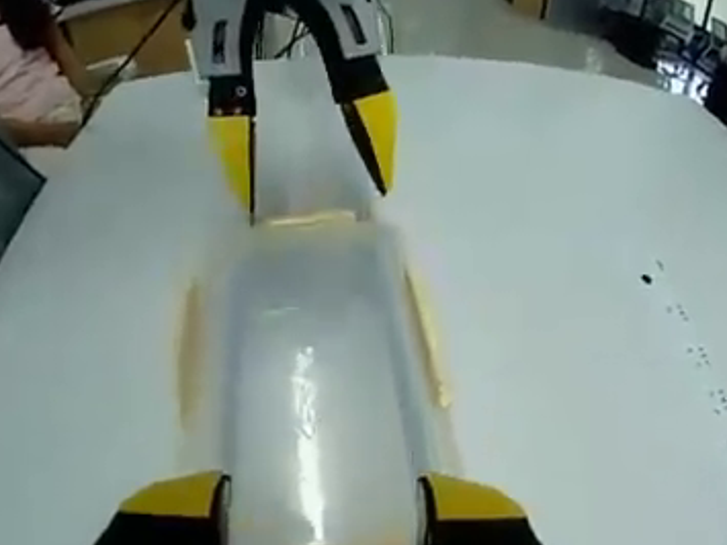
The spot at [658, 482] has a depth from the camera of 20.4 cm.
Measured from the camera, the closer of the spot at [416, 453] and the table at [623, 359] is the spot at [416, 453].
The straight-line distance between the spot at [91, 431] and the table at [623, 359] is 35.7 cm.
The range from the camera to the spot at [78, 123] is 76.6 cm.
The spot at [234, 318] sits 27.7 cm from the camera.
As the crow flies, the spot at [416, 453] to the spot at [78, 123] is 95.5 cm.
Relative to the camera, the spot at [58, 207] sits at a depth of 35.0 cm.
